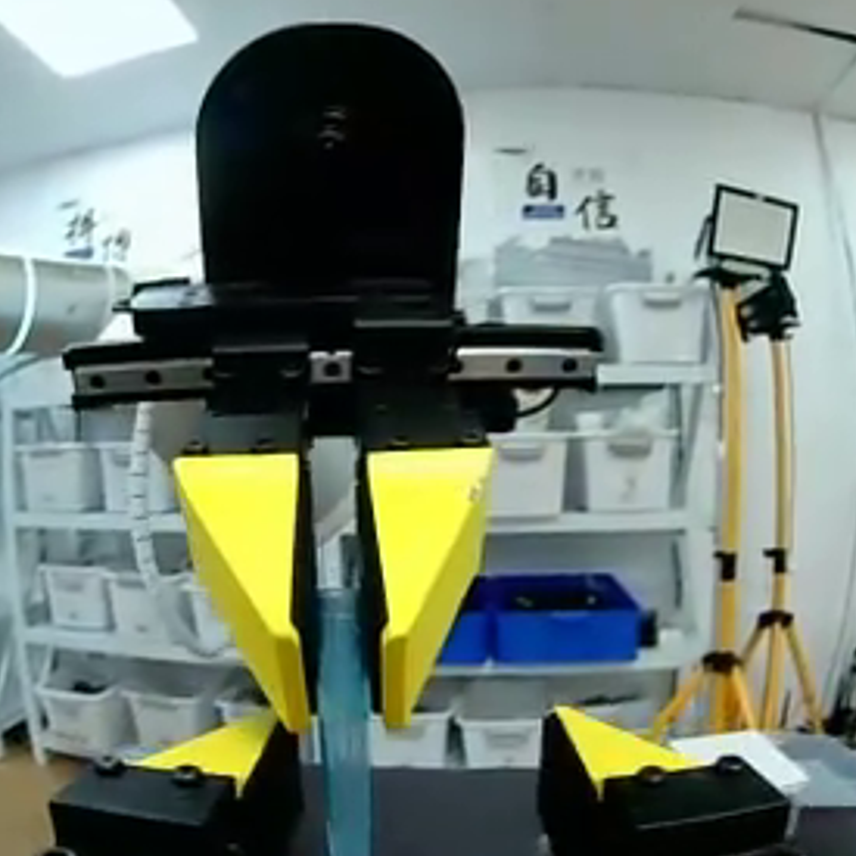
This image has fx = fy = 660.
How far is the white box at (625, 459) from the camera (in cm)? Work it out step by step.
Real size ~ 23.8 cm
Opposite edges: (623, 510), (628, 426)
Size in the image = sqrt((628 - 623)**2 + (510 - 426)**2) = 84 px
Depth = focal length * real size / size in the image = 660 * 23.8 / 84 = 187.0 cm
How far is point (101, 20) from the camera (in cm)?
161.4
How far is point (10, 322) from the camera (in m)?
0.501
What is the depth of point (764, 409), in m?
2.187
